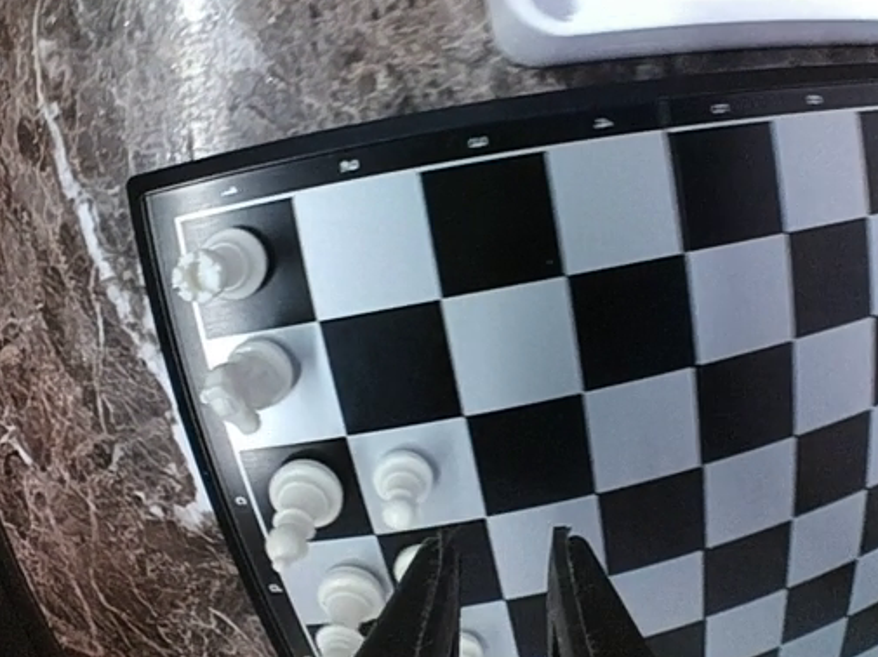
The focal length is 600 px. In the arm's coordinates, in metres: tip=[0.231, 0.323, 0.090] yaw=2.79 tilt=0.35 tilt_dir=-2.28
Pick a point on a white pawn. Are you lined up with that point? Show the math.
White pawn: at (306, 492)
Spot straight below the gripper: (476, 434)
Gap right in the picture ≈ -0.045 m
Gap up in the picture ≈ -0.011 m
Picture right, in the arm's axes = (cos(yaw), sin(yaw)) = (cos(2.79), sin(2.79)) = (-0.939, 0.344)
Picture up, in the arm's axes = (-sin(yaw), cos(yaw)) = (-0.344, -0.939)
Move = gap right · picture right + gap up · picture up = -0.045 · (-0.939, 0.344) + (-0.011) · (-0.344, -0.939) = (0.046, -0.005) m
Target = tip + move = (0.231, 0.323) + (0.046, -0.005) = (0.277, 0.318) m
Distance to move = √(0.046² + (-0.005)²) = 0.046 m
Lined up (within 0.02 m)? 0.046 ≥ 0.02, so no
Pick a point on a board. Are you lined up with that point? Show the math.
Board: at (678, 320)
Spot straight below the gripper: (476, 434)
Gap right in the picture ≈ 0.054 m
Gap up in the picture ≈ 0.029 m
Picture right, in the arm's axes = (cos(yaw), sin(yaw)) = (cos(2.79), sin(2.79)) = (-0.939, 0.344)
Picture up, in the arm's axes = (-sin(yaw), cos(yaw)) = (-0.344, -0.939)
Move = gap right · picture right + gap up · picture up = 0.054 · (-0.939, 0.344) + 0.029 · (-0.344, -0.939) = (-0.061, -0.009) m
Target = tip + move = (0.231, 0.323) + (-0.061, -0.009) = (0.170, 0.314) m
Distance to move = √((-0.061)² + (-0.009)²) = 0.062 m
Lined up (within 0.02 m)? 0.062 ≥ 0.02, so no
